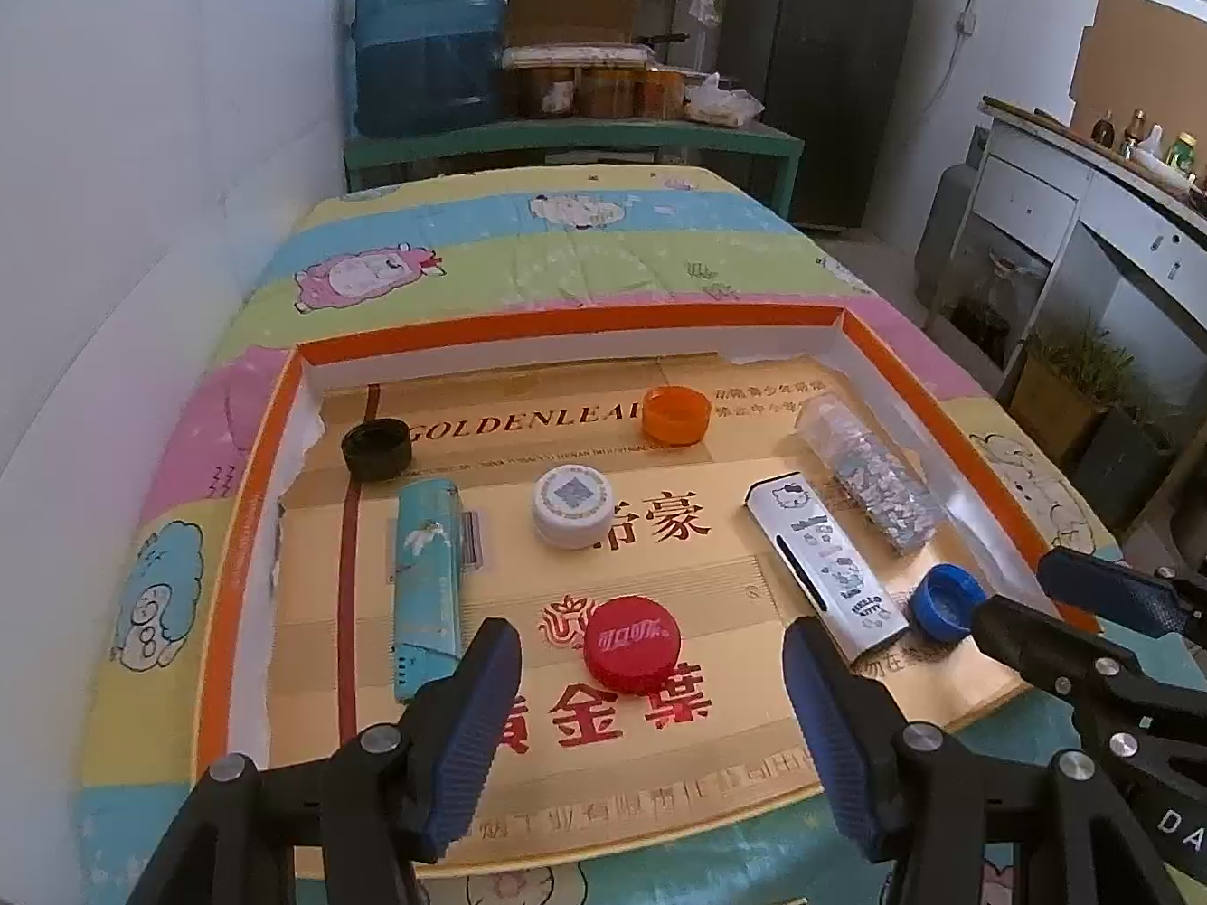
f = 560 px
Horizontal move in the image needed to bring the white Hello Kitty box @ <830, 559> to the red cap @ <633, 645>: left.
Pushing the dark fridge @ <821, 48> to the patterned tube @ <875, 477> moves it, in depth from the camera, closer
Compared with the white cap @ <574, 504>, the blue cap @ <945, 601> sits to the right in the photo.
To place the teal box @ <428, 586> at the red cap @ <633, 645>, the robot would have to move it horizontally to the right in the image.
